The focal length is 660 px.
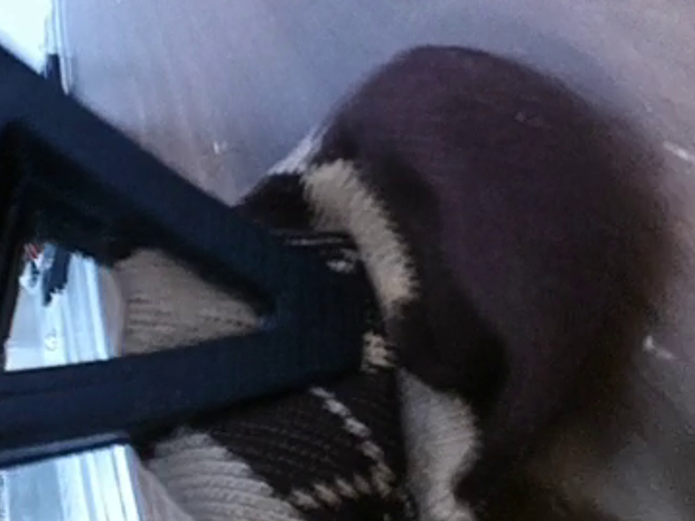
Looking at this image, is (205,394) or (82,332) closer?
(205,394)

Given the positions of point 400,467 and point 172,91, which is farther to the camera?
point 172,91

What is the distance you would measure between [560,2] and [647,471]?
0.06 m

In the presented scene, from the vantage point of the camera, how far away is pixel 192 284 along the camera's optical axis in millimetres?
99

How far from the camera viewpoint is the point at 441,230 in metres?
0.09

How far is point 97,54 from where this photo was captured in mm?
312

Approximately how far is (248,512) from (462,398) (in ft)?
0.10

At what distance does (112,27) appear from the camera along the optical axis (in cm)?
28.6

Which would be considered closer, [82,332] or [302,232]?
[302,232]

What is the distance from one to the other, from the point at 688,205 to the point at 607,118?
0.02m

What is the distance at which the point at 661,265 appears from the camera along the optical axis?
0.07 meters

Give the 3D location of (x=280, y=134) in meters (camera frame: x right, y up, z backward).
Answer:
(-0.015, 0.028, -0.144)

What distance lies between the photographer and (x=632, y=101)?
0.07 m

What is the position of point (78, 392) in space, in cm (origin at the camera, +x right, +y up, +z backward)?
(-3.4, -1.8, -7.9)

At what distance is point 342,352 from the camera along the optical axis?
0.319 ft

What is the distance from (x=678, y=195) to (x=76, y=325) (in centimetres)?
29.9

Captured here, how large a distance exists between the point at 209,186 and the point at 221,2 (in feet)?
0.18

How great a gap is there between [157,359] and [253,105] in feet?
0.28

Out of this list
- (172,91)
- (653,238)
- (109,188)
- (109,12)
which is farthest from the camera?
(109,12)

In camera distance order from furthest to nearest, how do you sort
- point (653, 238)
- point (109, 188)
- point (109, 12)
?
1. point (109, 12)
2. point (109, 188)
3. point (653, 238)

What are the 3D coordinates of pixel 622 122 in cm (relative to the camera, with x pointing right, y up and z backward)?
(3.4, 1.6, -7.3)

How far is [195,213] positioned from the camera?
95 mm

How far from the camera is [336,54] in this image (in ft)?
0.41
